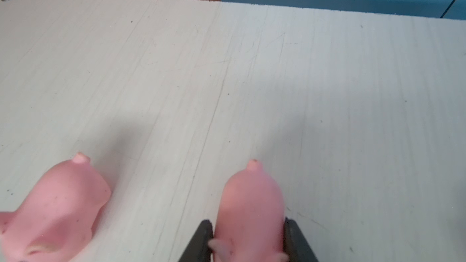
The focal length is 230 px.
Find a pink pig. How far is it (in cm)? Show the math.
Pixel: (250, 231)
Edges: (213, 237), (283, 232)
Span in the image = √((283 - 213)² + (237 - 232)²) = 70 px
True span ≈ 2.6 cm
Distance from the camera = focal length · true span / span in the image = 230 · 2.6 / 70 = 8.5 cm
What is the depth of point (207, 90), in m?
0.150
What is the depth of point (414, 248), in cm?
9.8
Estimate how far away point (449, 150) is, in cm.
11.8
